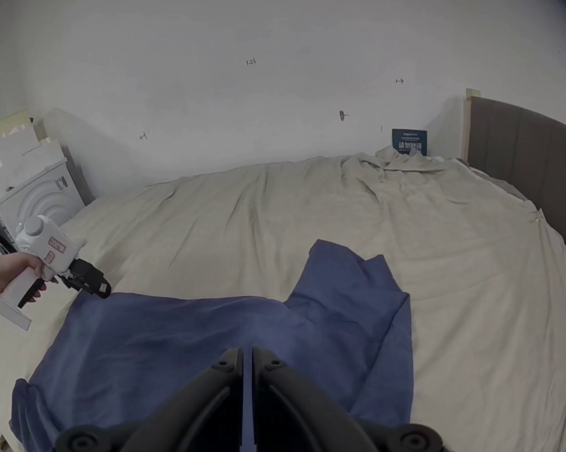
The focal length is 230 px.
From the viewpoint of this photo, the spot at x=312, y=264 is 36 centimeters away.
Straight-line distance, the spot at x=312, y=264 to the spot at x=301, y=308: 8 centimeters.
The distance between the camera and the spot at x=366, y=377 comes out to 21 centimeters.
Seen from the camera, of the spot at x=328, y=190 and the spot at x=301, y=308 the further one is the spot at x=328, y=190.
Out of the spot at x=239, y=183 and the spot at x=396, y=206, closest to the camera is the spot at x=396, y=206.
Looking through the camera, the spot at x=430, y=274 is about 33 centimeters away.
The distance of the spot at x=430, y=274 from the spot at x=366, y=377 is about 21 centimeters.
